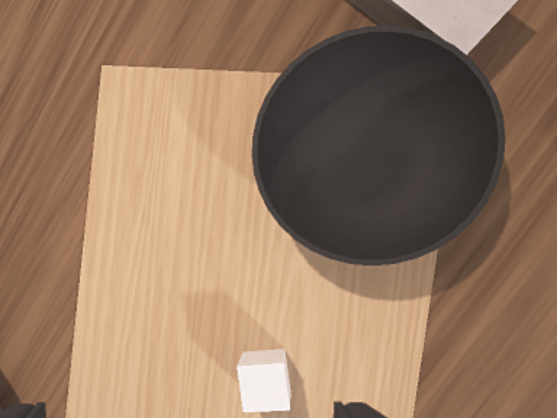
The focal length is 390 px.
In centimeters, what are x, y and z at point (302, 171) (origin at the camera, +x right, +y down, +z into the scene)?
(1.2, -2.1, 24.1)

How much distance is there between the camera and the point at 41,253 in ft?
0.823

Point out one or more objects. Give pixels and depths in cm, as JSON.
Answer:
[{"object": "bowl", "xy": [377, 145], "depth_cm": 24.1}, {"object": "block", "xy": [264, 380], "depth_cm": 21.5}]

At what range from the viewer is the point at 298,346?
0.791 feet

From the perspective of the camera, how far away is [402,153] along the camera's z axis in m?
0.241

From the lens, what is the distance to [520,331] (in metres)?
0.239

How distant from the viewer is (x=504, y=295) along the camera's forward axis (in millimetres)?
240

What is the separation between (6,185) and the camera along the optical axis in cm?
25.4

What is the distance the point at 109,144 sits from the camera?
25.2 cm

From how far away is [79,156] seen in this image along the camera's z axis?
0.253 metres
